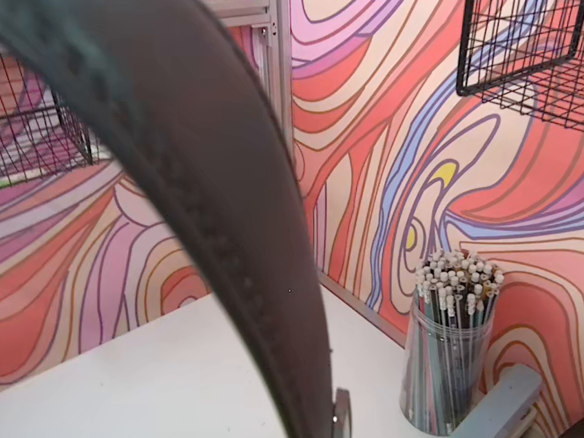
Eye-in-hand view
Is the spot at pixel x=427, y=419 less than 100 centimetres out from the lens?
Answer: yes
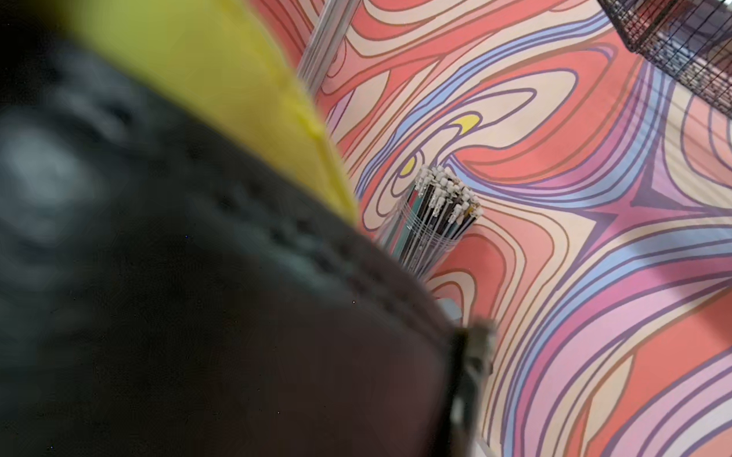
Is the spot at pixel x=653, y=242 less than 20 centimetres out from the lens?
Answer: no
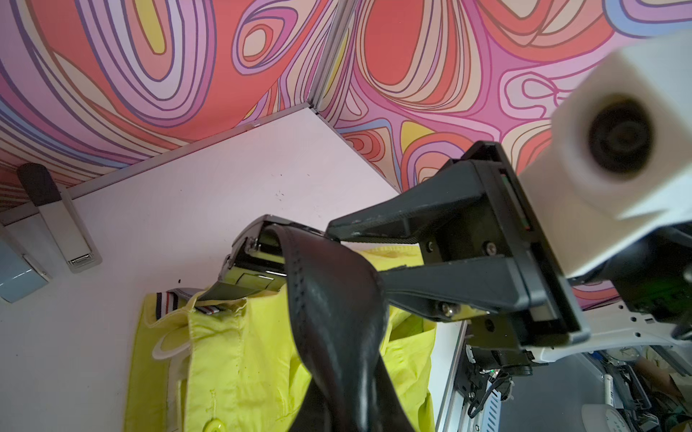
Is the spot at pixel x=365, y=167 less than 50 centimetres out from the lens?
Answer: no
